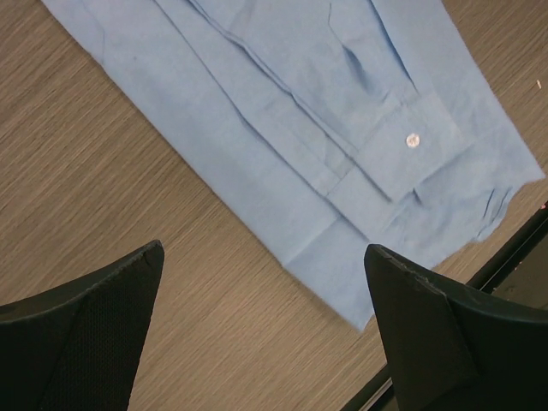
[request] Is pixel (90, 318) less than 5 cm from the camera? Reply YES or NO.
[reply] NO
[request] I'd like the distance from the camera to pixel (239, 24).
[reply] Approx. 26.3 cm
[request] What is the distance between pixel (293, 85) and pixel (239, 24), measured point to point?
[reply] Approx. 6.3 cm
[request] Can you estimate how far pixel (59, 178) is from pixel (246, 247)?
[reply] Approx. 15.9 cm
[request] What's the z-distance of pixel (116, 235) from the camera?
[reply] Approx. 27.4 cm
